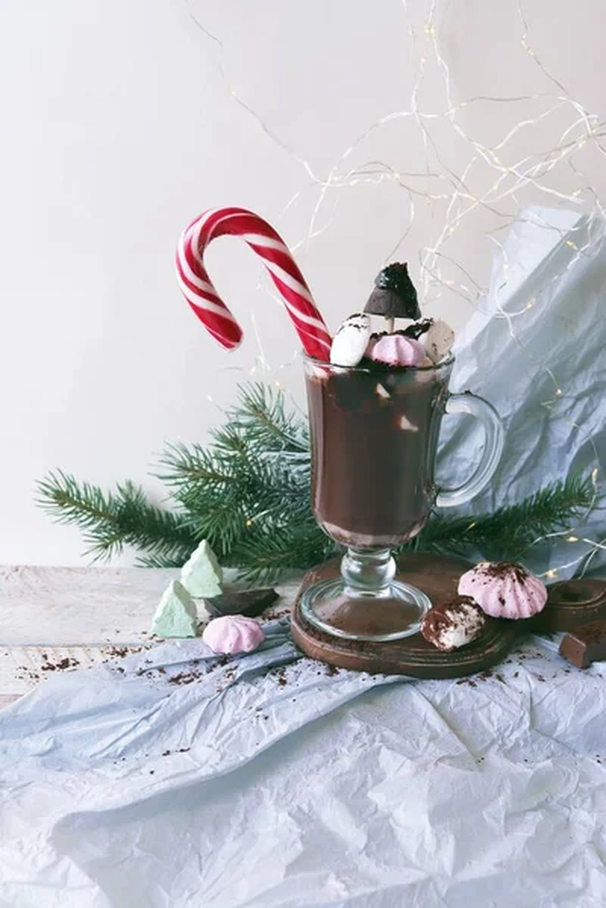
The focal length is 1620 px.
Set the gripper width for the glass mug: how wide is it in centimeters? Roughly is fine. 9
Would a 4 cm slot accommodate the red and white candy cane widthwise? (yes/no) No
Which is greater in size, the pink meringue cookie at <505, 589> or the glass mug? glass mug
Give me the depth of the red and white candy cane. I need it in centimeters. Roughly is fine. 86
